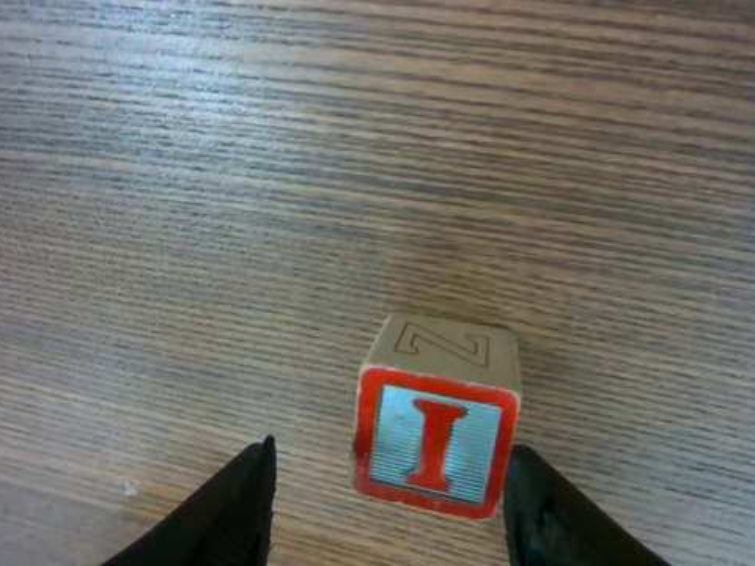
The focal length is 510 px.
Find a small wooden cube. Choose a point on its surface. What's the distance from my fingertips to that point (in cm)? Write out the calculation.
Where the fingertips would meet: at (389, 468), depth ≈ 9.5 cm
Small wooden cube: at (438, 395), depth ≈ 9.4 cm
Ahead = object depth - fingertip depth = 9.4 - 9.5 = -0.1 cm
Right of the fingertips ≈ 0.9 cm
Down from the fingertips ≈ -1.4 cm
Distance = √(ahead² + right² + down²) = √((-0.1)² + 0.9² + (-1.4)²) = 1.7 cm
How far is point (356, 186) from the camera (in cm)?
11.7
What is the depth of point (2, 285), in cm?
14.4
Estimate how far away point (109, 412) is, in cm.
14.9
